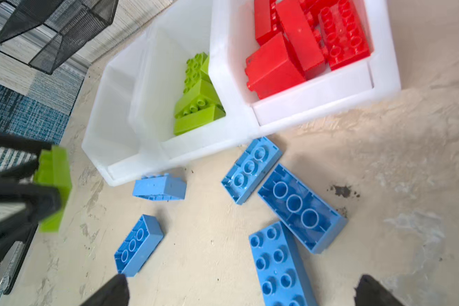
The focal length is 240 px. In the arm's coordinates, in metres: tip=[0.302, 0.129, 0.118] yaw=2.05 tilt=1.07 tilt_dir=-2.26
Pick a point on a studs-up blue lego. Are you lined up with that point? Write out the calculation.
Studs-up blue lego: pixel (282, 274)
Where the gripper would land if it went straight down: (323, 285)
Error right in the image ≈ -0.020 m
Error up in the image ≈ 0.007 m
Image right, in the arm's axes = (cos(yaw), sin(yaw)) = (cos(2.05), sin(2.05)) = (-0.461, 0.887)
Image up, in the arm's axes = (-sin(yaw), cos(yaw)) = (-0.887, -0.461)
Move = error right × image right + error up × image up = -0.020 × (-0.461, 0.887) + 0.007 × (-0.887, -0.461) = (0.003, -0.021) m
Target = tip + move = (0.302, 0.129) + (0.003, -0.021) = (0.305, 0.108) m
Distance to move = √(0.003² + (-0.021)²) = 0.021 m
Lined up (within 0.02 m)? 0.021 ≥ 0.02, so no
